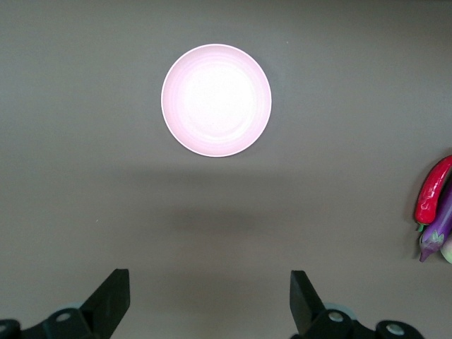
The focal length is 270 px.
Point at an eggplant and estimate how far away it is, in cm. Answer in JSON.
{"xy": [436, 232], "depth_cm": 53.6}
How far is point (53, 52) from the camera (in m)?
0.49
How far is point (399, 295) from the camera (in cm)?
58.4
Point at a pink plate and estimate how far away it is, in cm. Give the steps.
Pixel: (217, 93)
Edges: (216, 44), (216, 156)
Size in the image = 156 - 44 = 112 px
Physical size ≈ 19.7 cm
Depth = focal length * physical size / size in the image = 270 * 19.7 / 112 = 47.5 cm
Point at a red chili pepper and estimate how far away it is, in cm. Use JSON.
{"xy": [431, 191], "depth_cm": 53.3}
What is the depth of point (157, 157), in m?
0.53
